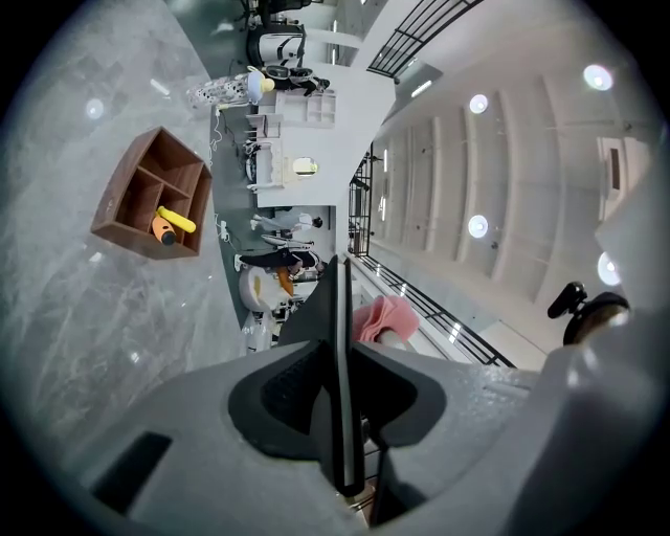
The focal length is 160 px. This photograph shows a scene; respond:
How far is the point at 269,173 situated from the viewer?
3.039m

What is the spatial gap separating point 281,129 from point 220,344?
13.228ft

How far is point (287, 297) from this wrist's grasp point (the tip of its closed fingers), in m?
3.345

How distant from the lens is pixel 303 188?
3487 mm

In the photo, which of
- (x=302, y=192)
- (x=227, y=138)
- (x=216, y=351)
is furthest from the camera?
(x=302, y=192)

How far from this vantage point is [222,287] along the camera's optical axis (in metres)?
0.534

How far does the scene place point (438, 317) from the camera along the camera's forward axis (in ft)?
8.809

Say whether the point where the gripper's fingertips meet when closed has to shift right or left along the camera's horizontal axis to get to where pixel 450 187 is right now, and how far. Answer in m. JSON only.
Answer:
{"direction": "right", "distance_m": 3.689}

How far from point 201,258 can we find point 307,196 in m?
3.554

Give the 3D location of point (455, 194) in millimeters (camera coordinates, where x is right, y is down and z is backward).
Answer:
(3772, -2129, -3995)

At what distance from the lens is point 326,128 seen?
296.0 centimetres

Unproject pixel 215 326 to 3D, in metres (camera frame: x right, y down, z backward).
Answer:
(-0.408, 0.218, -0.440)

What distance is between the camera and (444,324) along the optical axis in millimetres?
2540

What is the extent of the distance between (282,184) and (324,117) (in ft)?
6.074

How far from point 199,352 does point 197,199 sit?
1.331 ft

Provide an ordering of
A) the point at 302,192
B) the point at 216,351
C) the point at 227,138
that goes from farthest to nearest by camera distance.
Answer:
the point at 302,192
the point at 227,138
the point at 216,351

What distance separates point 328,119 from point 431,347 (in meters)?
4.803

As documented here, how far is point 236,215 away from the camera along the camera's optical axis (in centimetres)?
237.1

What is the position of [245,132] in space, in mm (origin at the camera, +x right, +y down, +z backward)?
(-1793, -2606, -2369)

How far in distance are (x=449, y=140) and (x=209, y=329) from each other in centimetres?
677.3

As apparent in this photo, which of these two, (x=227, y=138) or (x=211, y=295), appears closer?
(x=211, y=295)

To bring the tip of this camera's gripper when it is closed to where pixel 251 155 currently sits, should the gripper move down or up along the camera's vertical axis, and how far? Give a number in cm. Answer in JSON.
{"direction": "up", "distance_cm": 226.0}

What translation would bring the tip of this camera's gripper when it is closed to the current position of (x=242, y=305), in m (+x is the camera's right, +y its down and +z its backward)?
(-1.607, 0.690, -2.336)

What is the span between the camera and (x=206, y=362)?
346 millimetres

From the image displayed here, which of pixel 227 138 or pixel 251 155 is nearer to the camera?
pixel 227 138

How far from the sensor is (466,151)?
3.315 metres

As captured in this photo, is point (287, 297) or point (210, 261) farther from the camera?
point (287, 297)
